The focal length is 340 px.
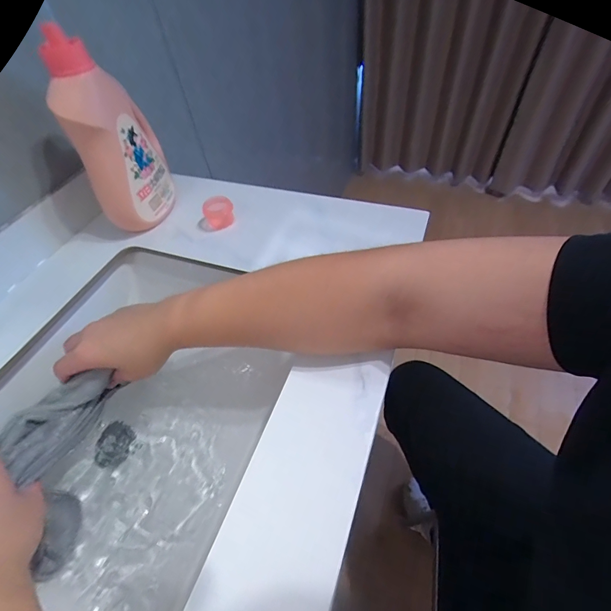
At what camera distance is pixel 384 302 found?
0.942 ft

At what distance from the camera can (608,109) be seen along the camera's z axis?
4.493 feet

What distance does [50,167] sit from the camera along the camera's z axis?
0.458 metres

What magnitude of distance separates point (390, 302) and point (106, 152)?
0.387 meters

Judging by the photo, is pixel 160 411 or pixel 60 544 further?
pixel 160 411

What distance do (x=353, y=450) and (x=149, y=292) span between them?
0.382 metres

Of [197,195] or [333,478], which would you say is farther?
[197,195]

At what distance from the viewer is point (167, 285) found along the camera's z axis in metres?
0.500

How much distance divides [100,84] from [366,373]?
443mm

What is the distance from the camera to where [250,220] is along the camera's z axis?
48.7cm

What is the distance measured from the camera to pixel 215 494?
1.172 feet

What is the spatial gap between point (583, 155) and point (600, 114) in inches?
8.25

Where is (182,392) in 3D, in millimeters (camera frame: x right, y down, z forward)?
(-167, 118, 457)

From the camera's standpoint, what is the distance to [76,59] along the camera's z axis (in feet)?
1.200

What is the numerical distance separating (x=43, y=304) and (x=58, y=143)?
21.9 cm

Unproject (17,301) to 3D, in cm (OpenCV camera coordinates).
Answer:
(-36.5, -0.5, 42.7)

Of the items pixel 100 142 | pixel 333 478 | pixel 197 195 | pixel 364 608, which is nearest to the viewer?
pixel 333 478

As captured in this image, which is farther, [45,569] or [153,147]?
[153,147]

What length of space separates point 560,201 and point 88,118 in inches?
86.47

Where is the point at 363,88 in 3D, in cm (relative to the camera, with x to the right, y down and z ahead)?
(28.4, -105.8, 163.9)

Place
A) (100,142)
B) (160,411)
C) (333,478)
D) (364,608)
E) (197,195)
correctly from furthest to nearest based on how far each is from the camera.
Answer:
(364,608), (197,195), (160,411), (100,142), (333,478)

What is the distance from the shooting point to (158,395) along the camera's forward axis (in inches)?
18.33

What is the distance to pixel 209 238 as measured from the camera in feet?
1.555
